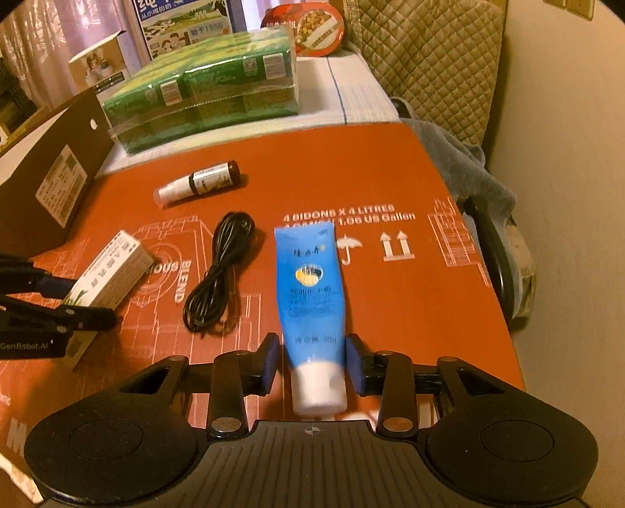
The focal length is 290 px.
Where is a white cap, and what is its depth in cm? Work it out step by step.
Pixel: (319, 389)
Endpoints: (292, 391), (345, 386)
Apparent span = √((345 − 292)² + (391 − 386)²) = 53 px
Real span ≈ 2.5 cm
Depth = focal length × real span / apparent span = 290 × 2.5 / 53 = 13.7 cm
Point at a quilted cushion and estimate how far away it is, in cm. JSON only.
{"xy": [430, 59], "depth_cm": 53.4}
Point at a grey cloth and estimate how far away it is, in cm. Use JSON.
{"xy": [469, 164], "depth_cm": 53.7}
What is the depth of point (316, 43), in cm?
47.0
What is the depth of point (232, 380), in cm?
7.7
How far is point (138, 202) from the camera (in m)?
0.282
